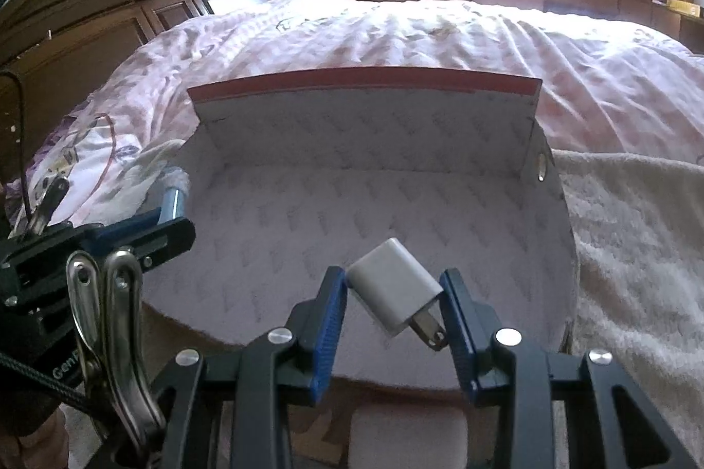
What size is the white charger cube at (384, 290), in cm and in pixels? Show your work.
Physical size ≈ 2.5 cm
Endpoints: (366, 307), (417, 261)
Apparent size = √((417 - 366)² + (307 - 261)²) = 69 px
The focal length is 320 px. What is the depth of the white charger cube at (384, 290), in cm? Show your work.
Depth = focal length × physical size / apparent size = 320 × 2.5 / 69 = 11.6 cm
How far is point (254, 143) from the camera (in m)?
0.26
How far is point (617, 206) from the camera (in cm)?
20.2
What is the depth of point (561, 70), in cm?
33.4
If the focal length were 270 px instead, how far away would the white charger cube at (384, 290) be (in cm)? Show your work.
Depth = focal length × physical size / apparent size = 270 × 2.5 / 69 = 9.8 cm
